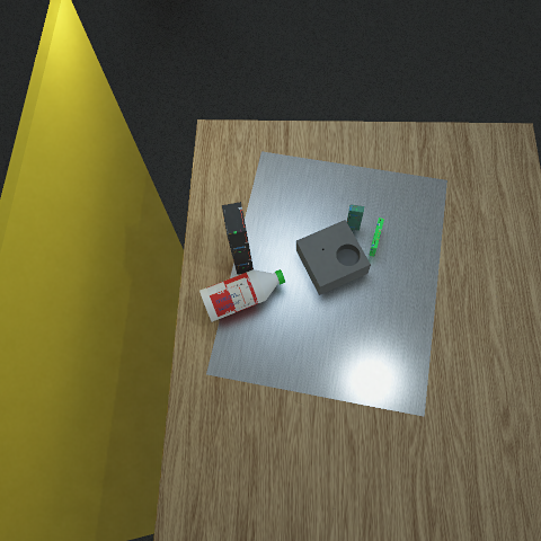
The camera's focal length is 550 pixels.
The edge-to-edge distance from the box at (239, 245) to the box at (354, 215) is 9 inches.
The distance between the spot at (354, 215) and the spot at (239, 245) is 10 inches.
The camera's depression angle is 68 deg.
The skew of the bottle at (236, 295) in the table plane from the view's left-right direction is 22 deg.
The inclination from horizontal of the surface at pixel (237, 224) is 0 deg.
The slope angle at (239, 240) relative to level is 90 deg.
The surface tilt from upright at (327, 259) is 90 deg.
